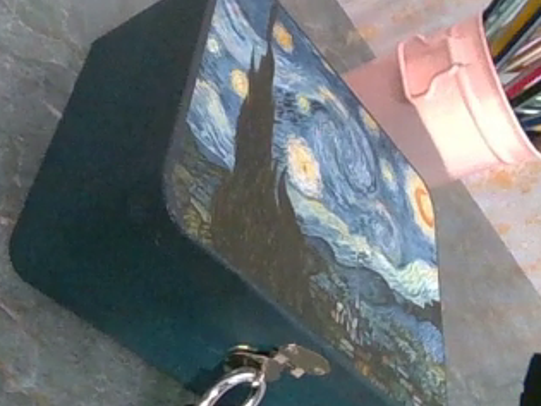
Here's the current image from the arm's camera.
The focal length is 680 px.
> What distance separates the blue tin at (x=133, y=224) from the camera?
Roughly 0.187 metres
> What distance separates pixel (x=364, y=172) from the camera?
Roughly 0.290 metres
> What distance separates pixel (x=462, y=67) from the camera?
Roughly 0.387 metres
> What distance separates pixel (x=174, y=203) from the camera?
Roughly 0.181 metres
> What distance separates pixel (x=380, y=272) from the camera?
Roughly 0.274 metres
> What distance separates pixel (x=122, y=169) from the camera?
Roughly 0.197 metres
